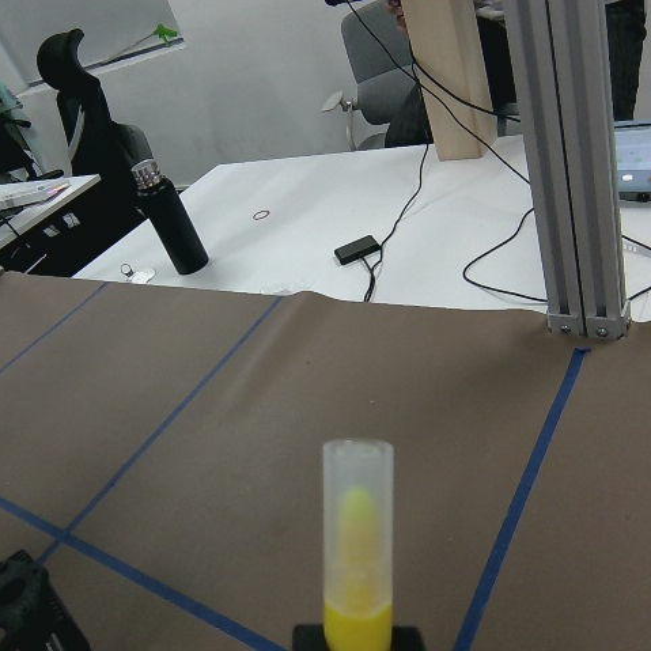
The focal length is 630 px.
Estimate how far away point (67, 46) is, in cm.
226.1
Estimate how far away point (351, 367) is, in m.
0.681
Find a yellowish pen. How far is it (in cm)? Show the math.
Location: (358, 556)
Endpoints: (324, 545), (392, 545)
Size in the image = 392 - 324 = 68 px
Physical size: about 1.6 cm
Depth = focal length * physical size / size in the image = 630 * 1.6 / 68 = 14.8 cm
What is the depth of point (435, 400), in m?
0.598
